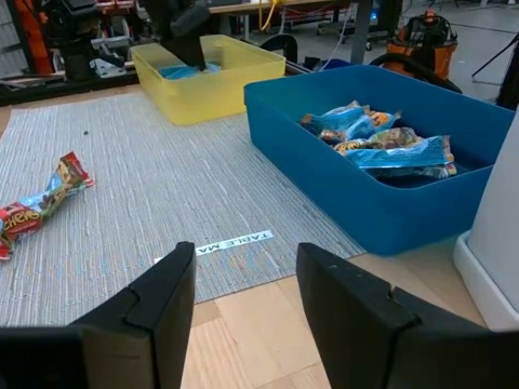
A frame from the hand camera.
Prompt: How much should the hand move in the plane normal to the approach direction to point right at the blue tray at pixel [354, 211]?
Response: Right 98 millimetres, down 50 millimetres

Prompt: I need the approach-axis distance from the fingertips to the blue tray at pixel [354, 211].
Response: 155 millimetres

